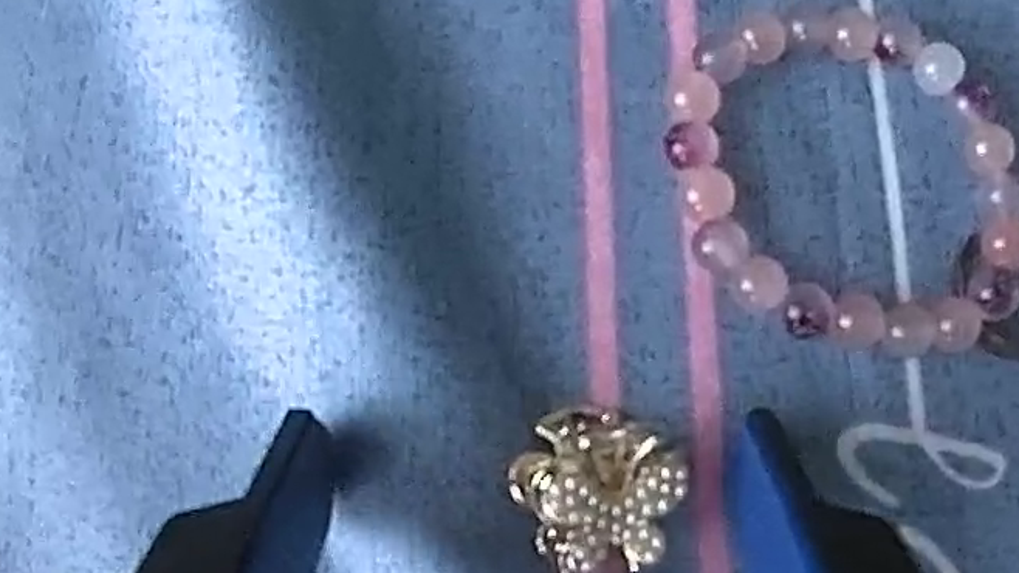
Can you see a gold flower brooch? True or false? true
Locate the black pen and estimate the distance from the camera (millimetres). not in the image
